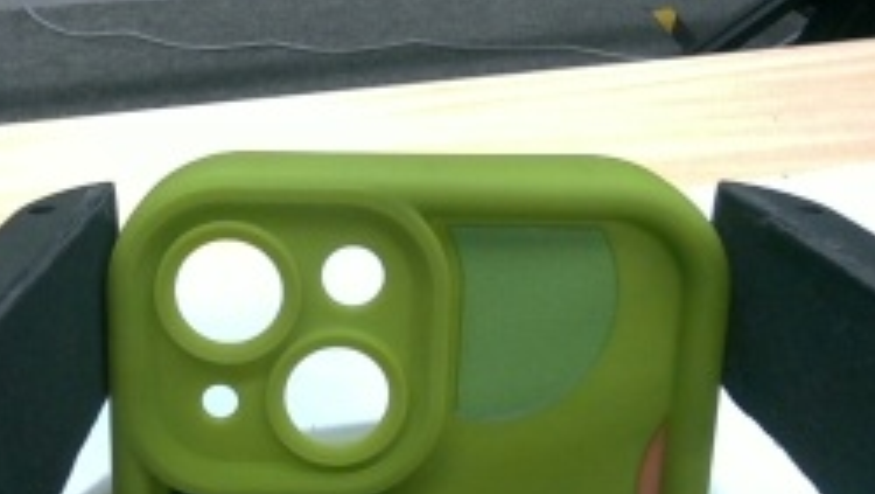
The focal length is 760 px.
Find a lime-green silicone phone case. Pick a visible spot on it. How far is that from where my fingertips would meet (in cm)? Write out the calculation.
Where the fingertips would meet: at (413, 222), depth: about 11.4 cm
Lime-green silicone phone case: at (418, 331), depth: about 8.8 cm
Ahead = object depth - fingertip depth = 8.8 - 11.4 = -2.6 cm
Right of the fingertips: about -0.2 cm
Down from the fingertips: about 1.1 cm
Total distance = sqrt(ahead^2 + right^2 + down^2) = sqrt((-2.6)^2 + (-0.2)^2 + 1.1^2) = 2.8 cm
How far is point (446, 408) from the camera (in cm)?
8.6
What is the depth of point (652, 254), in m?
0.089
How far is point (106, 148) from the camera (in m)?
0.316
